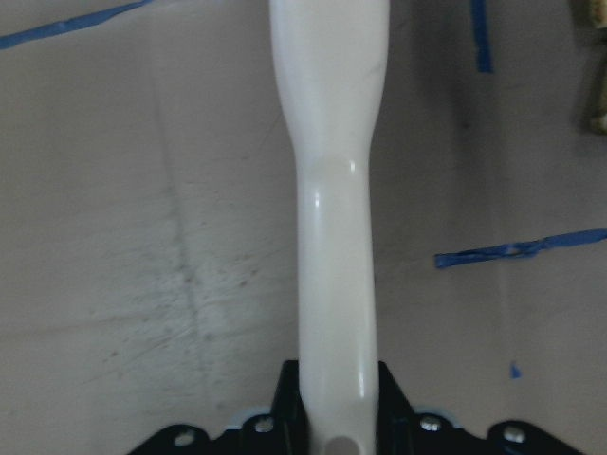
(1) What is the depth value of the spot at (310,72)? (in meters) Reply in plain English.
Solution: Estimated at 0.135 m.
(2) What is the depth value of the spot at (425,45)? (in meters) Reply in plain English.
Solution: Estimated at 0.330 m.
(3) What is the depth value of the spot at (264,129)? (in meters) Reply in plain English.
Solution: Estimated at 0.346 m.
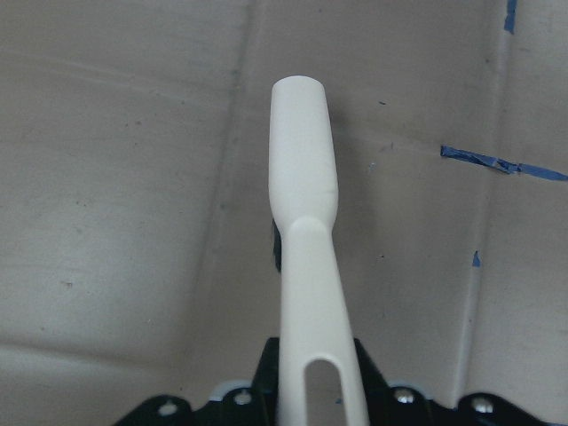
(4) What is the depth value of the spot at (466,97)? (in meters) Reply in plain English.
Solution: Estimated at 0.398 m.
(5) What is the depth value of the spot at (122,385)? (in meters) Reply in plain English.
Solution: Estimated at 0.335 m.
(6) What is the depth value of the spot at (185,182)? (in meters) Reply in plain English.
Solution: Estimated at 0.356 m.
